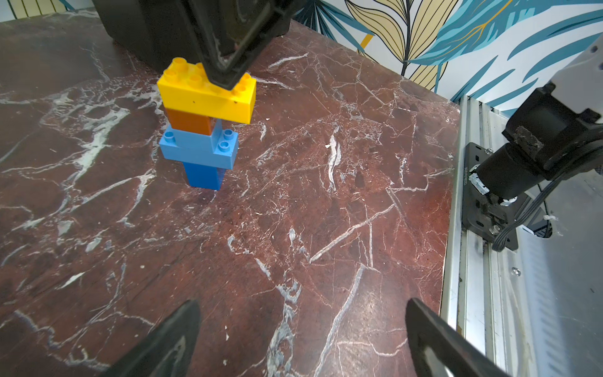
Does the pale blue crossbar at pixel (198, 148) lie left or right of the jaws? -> left
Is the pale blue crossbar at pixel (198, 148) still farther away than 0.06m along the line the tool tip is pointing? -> yes
